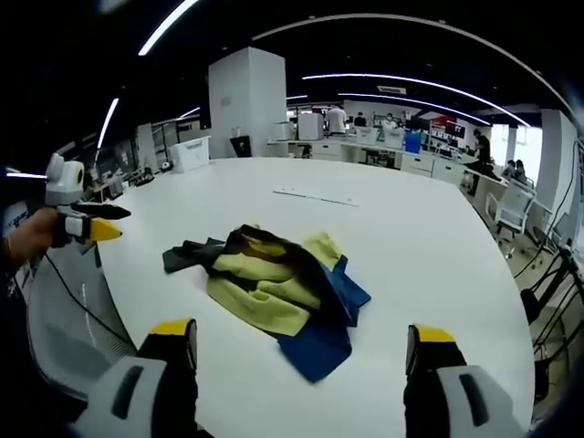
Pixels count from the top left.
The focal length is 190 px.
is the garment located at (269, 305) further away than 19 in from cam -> no
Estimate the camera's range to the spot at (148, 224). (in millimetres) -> 494 mm
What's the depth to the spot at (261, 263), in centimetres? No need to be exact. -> 27 cm
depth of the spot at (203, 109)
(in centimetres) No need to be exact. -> 268 cm
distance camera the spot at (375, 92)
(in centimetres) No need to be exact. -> 454 cm
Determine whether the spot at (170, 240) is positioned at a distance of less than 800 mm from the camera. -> yes
